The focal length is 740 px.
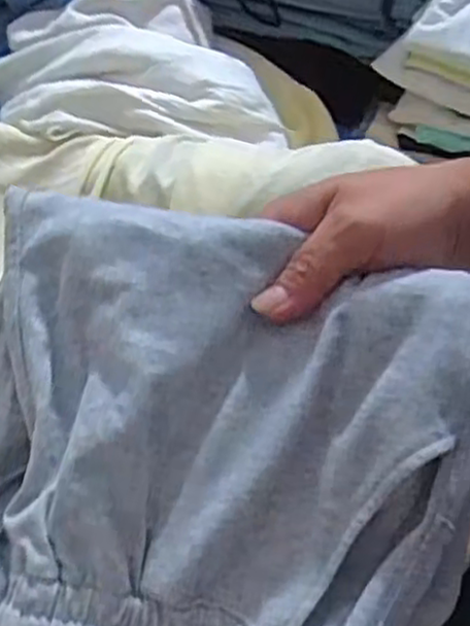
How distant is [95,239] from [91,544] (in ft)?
0.430

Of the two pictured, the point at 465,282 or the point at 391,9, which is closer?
the point at 465,282

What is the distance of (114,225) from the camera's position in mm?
332

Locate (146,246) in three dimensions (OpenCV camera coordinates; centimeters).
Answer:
(-3.8, -2.8, 32.5)

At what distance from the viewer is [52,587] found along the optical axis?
305 millimetres

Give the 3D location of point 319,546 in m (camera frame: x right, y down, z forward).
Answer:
(0.035, 0.098, 0.307)

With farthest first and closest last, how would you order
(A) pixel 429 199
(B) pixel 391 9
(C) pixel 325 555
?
1. (B) pixel 391 9
2. (A) pixel 429 199
3. (C) pixel 325 555

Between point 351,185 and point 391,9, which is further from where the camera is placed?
point 391,9

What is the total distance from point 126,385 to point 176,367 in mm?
22

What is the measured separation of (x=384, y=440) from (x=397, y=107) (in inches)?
19.17

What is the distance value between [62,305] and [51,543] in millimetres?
103

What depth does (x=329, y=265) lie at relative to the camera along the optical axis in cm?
31.6

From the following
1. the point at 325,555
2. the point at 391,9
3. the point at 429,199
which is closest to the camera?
the point at 325,555

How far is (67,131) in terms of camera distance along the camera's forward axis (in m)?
0.618

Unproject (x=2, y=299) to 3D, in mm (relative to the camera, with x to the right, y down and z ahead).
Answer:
(-109, -6, 354)

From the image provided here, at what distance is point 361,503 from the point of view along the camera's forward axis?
30.2cm

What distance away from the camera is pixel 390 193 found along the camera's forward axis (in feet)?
1.080

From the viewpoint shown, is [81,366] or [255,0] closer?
[81,366]

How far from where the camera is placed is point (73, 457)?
30.9cm

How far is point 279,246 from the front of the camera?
0.328 m

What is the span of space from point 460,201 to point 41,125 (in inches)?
15.89

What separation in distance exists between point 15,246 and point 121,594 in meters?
0.164

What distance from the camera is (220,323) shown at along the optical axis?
319 mm
